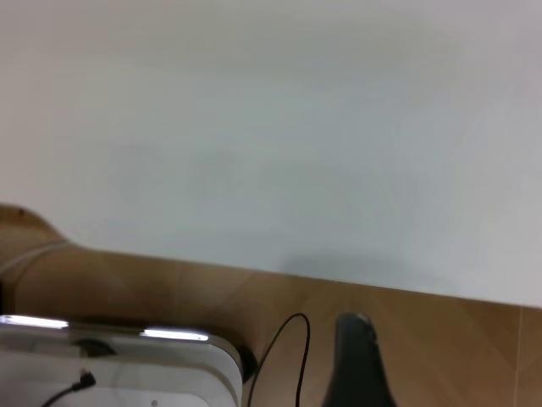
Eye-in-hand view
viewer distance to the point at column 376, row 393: 0.091 meters
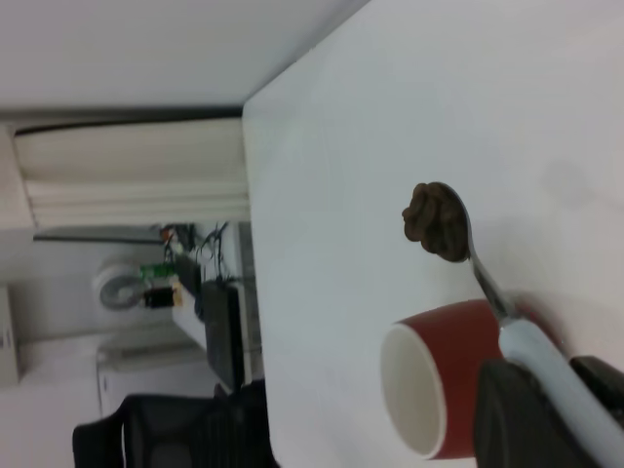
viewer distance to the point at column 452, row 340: 0.328 meters
